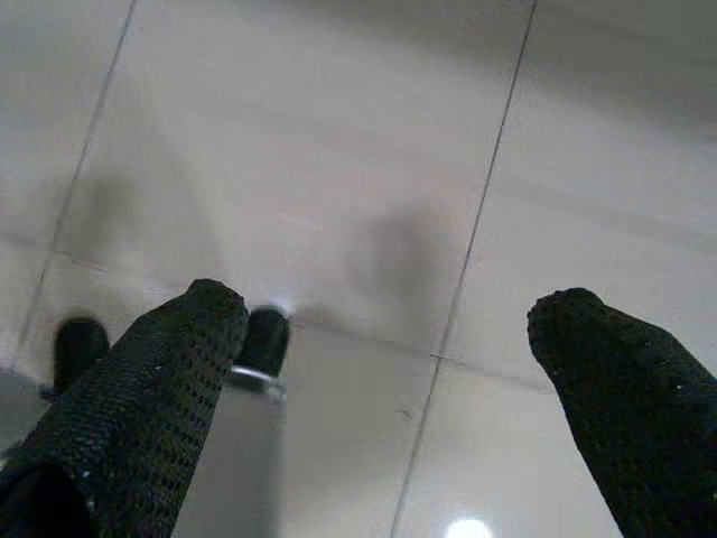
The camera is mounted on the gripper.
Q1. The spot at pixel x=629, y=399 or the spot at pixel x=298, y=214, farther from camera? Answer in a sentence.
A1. In this photo, of the spot at pixel x=629, y=399 and the spot at pixel x=298, y=214, the more distant one is the spot at pixel x=298, y=214.

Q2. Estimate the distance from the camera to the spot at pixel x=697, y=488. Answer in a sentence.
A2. The estimated depth of the spot at pixel x=697, y=488 from the camera is 5.7cm.

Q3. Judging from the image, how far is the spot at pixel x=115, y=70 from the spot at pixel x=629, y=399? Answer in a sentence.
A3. The spot at pixel x=115, y=70 and the spot at pixel x=629, y=399 sit about 69.9cm from each other.

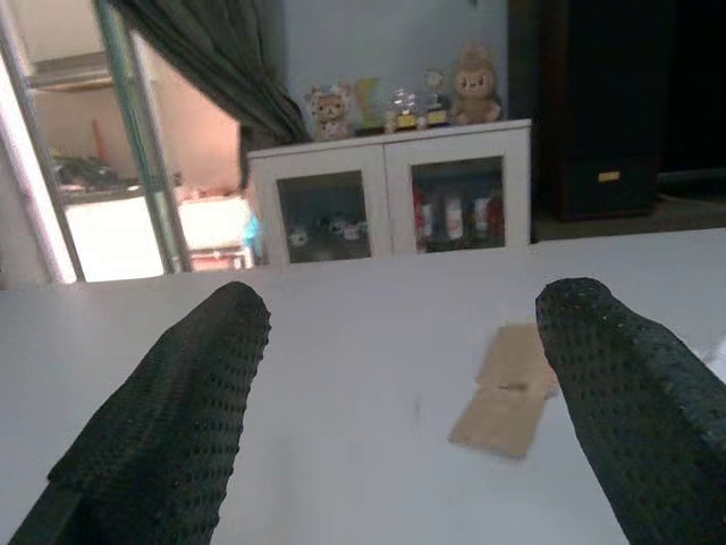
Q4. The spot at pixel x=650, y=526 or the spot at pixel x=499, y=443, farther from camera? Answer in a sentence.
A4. In this photo, of the spot at pixel x=650, y=526 and the spot at pixel x=499, y=443, the more distant one is the spot at pixel x=499, y=443.

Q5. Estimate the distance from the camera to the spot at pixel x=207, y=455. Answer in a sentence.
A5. The estimated depth of the spot at pixel x=207, y=455 from the camera is 7.1cm.

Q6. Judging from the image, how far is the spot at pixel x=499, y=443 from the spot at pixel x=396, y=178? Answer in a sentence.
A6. The spot at pixel x=499, y=443 and the spot at pixel x=396, y=178 sit about 89.7cm from each other.

